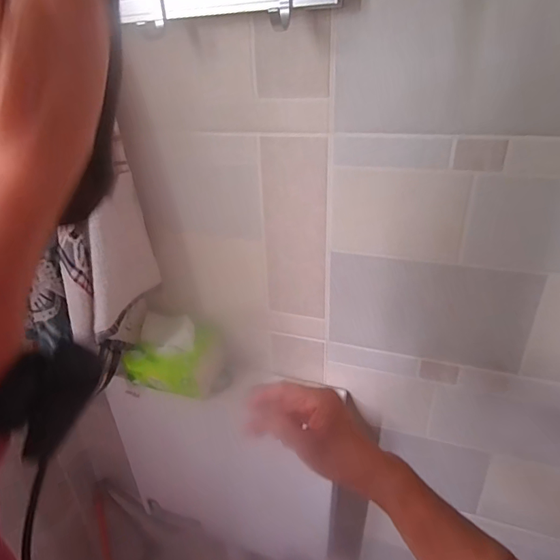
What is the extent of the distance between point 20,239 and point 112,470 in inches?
44.71

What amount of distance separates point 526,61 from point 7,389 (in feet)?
1.612

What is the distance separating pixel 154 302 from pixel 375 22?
503 millimetres

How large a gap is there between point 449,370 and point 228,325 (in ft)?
1.087

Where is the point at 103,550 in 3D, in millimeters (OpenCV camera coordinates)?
(-463, 707, 1109)

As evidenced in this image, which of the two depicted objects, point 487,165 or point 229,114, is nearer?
point 487,165

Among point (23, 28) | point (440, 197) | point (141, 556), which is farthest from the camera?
point (141, 556)

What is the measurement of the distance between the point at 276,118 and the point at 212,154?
103mm

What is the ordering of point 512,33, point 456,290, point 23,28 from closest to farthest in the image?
point 23,28 → point 512,33 → point 456,290

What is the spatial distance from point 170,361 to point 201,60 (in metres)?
0.419

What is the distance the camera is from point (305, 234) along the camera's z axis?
22.50 inches

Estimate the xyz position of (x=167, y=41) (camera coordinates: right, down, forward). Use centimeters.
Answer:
(-12.9, -27.2, 46.5)

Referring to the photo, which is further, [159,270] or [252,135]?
[159,270]

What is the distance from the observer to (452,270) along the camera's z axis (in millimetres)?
519

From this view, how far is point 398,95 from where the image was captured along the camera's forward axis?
1.483ft

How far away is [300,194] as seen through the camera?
544 millimetres

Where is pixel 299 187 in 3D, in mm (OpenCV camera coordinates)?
(25, -120, 540)

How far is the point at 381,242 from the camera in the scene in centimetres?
52.8

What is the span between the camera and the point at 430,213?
0.490 meters

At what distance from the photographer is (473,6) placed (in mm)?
389

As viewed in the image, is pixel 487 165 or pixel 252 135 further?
pixel 252 135

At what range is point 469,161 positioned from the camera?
1.484 ft

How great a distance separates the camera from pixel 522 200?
0.454m
